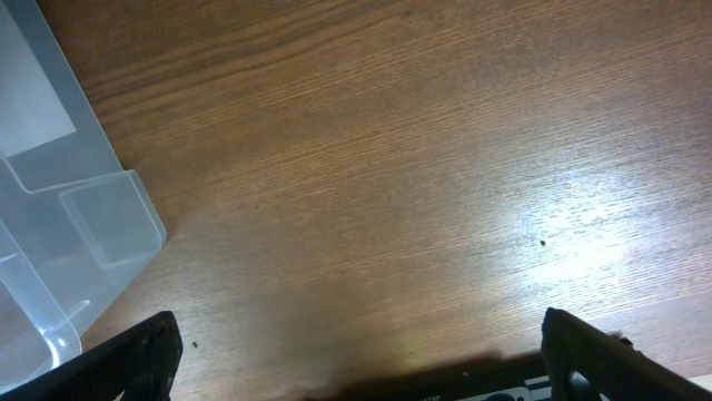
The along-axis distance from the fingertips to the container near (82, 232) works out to 7.7 in.
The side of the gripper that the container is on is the left.
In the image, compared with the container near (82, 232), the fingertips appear lower.
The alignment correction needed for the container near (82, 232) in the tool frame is 9.2 in left and 3.2 in down.
